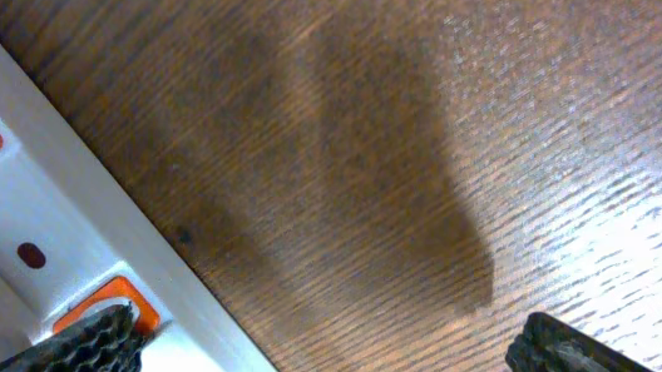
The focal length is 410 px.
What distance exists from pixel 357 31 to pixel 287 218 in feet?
0.17

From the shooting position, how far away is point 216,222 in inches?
4.43

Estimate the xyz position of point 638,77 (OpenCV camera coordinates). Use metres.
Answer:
(0.067, -0.024, 0.088)

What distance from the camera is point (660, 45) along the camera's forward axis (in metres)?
0.09

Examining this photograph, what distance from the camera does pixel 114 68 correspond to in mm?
103

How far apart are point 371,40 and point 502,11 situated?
0.03 metres

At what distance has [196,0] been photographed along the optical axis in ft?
0.31

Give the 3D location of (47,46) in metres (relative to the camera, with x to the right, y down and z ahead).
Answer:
(-0.074, -0.036, 0.104)

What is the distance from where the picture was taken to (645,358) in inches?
4.22

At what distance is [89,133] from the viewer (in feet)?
0.36

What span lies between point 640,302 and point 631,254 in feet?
0.04

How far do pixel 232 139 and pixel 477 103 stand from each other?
61 millimetres

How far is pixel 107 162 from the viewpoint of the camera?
4.38 inches

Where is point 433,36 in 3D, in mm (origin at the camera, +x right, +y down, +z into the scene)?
(23, -34, 91)

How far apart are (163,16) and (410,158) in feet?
0.23

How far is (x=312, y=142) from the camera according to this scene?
0.10 m

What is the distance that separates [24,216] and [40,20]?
5.0cm

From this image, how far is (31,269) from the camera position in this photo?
94 millimetres
